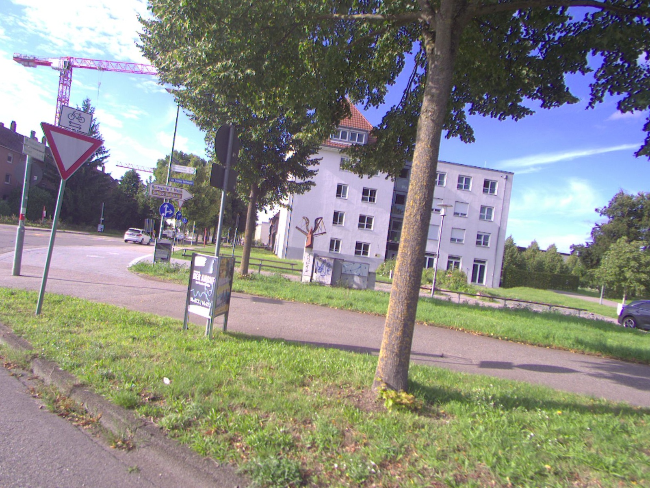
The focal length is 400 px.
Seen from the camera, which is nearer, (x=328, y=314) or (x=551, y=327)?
(x=328, y=314)

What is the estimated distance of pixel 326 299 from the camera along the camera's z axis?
1178cm

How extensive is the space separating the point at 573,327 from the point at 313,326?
358 inches

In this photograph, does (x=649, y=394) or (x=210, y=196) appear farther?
(x=210, y=196)

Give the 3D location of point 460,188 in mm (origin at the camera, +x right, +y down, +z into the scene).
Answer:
(14195, -5579, 43289)

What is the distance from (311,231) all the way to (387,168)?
100 ft

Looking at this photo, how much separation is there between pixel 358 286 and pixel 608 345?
9.34 metres

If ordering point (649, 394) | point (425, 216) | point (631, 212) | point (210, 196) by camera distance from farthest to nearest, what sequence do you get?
1. point (631, 212)
2. point (210, 196)
3. point (649, 394)
4. point (425, 216)

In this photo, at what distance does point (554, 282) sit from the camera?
172 ft

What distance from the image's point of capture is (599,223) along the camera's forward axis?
66.7m

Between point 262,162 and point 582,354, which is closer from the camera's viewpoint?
point 582,354

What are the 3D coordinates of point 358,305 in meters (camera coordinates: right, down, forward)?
(0.93, 1.67, 11.29)

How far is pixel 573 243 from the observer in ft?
225

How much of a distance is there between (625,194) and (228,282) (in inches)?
3018

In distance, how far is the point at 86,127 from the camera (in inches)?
234

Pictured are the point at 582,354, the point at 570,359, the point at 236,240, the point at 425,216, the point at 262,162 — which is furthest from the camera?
the point at 236,240

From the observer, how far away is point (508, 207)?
43930 mm

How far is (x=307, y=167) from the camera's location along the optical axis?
51.6ft

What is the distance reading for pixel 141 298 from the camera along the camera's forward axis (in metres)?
8.61

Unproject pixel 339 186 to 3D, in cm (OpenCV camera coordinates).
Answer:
(158, -612, 4492)

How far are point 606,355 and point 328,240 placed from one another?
32.7 metres

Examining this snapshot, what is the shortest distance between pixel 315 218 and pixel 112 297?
108ft

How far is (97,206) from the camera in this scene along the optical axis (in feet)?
204
